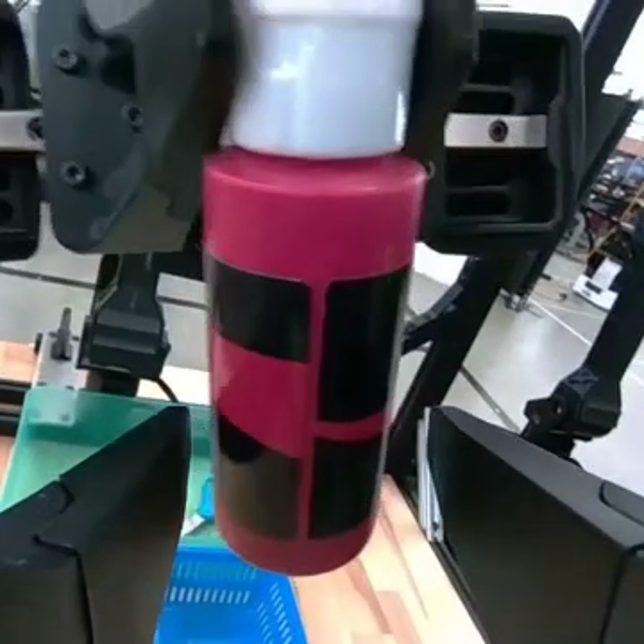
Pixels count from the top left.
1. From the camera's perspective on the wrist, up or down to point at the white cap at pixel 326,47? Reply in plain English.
Up from the camera's view.
